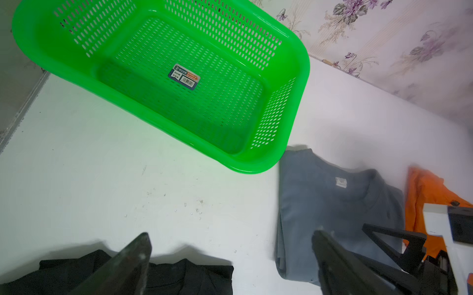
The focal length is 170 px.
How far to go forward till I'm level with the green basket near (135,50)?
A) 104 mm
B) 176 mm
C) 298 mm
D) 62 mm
C
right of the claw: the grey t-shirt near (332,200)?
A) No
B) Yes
B
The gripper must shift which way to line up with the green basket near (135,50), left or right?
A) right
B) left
B
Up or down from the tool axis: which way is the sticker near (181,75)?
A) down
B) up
B
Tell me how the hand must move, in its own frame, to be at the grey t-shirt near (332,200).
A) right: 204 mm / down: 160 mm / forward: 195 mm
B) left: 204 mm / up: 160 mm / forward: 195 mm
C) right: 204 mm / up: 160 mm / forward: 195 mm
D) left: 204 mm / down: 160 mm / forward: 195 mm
A
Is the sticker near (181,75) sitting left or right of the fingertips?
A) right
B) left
B
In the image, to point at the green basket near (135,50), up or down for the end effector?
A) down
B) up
B
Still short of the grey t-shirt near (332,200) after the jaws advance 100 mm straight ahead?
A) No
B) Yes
B
